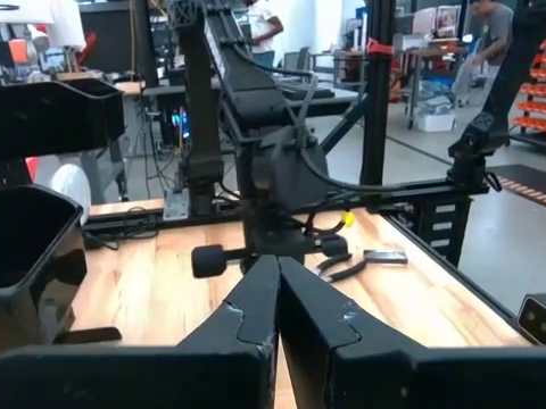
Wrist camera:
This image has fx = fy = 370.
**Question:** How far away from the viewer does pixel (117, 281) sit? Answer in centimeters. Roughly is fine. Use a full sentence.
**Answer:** The z-distance from the camera to pixel (117, 281) is 58 cm.

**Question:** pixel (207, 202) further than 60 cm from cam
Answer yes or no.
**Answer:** yes

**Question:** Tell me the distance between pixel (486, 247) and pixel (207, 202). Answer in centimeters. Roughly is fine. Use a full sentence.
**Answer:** Going straight from pixel (486, 247) to pixel (207, 202) covers 193 cm.

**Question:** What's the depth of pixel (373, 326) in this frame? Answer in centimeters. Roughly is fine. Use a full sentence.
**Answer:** Measured from the camera, pixel (373, 326) is 6 cm away.

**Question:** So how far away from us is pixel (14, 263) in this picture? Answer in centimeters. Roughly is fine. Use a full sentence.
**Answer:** In this image, the depth of pixel (14, 263) is roughly 22 cm.

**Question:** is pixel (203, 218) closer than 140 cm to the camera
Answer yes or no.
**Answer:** yes

